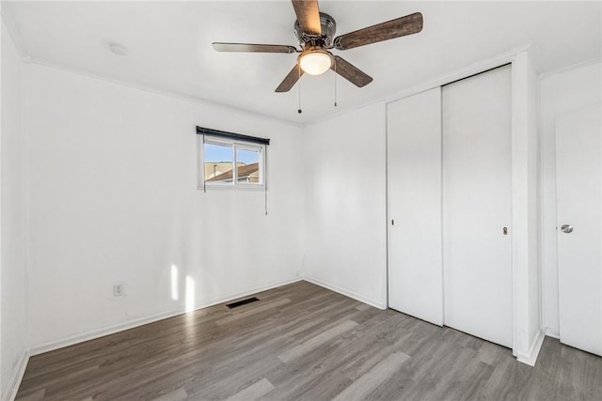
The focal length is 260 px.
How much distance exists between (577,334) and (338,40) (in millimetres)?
3026

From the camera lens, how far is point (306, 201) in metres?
4.18

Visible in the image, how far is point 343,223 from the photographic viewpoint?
3.60 meters

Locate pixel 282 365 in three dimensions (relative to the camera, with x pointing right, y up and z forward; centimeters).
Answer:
(-14, -129, 205)

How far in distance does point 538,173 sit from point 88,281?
426 cm

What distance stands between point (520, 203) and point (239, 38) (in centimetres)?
250

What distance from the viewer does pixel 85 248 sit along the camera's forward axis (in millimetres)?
2418

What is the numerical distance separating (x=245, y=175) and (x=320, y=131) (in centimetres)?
129

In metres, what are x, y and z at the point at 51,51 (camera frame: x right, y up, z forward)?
(-1.97, 1.18, 2.07)

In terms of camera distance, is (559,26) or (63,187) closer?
(559,26)

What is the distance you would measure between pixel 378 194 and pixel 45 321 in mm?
3431

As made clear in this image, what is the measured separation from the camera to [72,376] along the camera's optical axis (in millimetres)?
1941

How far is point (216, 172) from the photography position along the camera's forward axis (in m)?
3.31

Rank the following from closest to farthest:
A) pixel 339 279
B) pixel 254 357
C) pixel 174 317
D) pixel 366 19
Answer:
pixel 366 19 < pixel 254 357 < pixel 174 317 < pixel 339 279

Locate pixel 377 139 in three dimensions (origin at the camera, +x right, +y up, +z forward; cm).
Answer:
(92, 74, 317)

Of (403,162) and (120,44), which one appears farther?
(403,162)

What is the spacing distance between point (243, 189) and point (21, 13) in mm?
2342

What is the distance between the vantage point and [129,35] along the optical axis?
6.15 ft

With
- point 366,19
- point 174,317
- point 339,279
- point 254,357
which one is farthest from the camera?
point 339,279

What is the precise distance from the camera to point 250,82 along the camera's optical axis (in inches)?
104

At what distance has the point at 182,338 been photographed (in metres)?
2.45

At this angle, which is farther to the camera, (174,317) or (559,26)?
(174,317)

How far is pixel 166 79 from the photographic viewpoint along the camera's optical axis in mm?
2562
